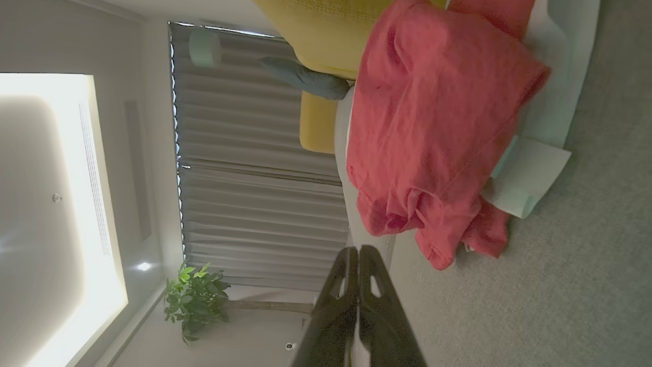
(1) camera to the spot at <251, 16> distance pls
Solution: From where the picture was taken, the spot at <251, 16> is about 2.6 m away.
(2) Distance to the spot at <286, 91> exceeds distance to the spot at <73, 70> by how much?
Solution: Taking the spot at <73, 70> as the reference, the spot at <286, 91> is farther away by 1.0 m.
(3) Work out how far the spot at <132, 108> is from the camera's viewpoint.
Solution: The depth of the spot at <132, 108> is 3.5 m.
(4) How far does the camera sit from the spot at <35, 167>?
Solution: The distance between the lens and the spot at <35, 167> is 2.2 m.
